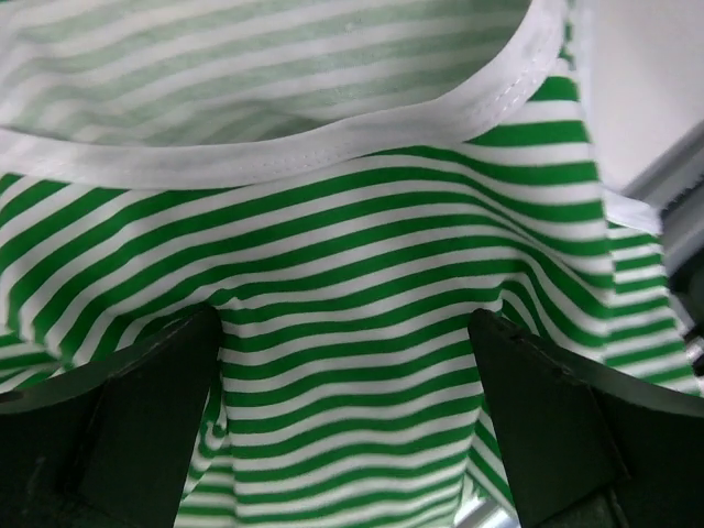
Prompt: Is pixel 444,186 nearer than 6 centimetres to the camera or not?
Options: No | Yes
Response: No

Prompt: Who is nearer to the camera, pixel 146,447 or pixel 341,146?
Options: pixel 341,146 | pixel 146,447
Response: pixel 146,447

Prompt: What distance is pixel 135,487 from the camera at?
Options: 2.2 centimetres | 9.3 centimetres | 4.5 centimetres
Response: 9.3 centimetres

Prompt: Report the depth value at pixel 146,28.
Options: 22.9 centimetres | 12.5 centimetres
Response: 12.5 centimetres

Prompt: Please determine how far apart pixel 161,68 and pixel 146,447 are.
Options: 3.1 centimetres | 19.5 centimetres | 10.6 centimetres | 5.7 centimetres
Response: 10.6 centimetres

